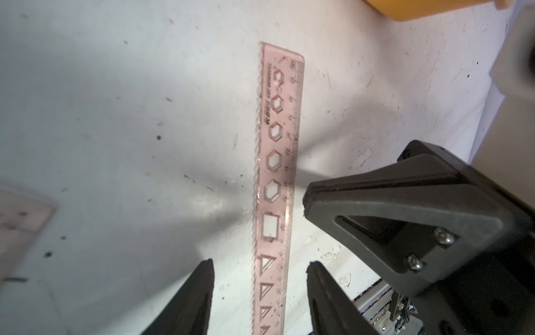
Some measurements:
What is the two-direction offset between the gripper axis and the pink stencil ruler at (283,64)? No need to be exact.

1 cm to the right, then 9 cm up.

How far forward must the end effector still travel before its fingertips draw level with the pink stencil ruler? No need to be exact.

6 cm.

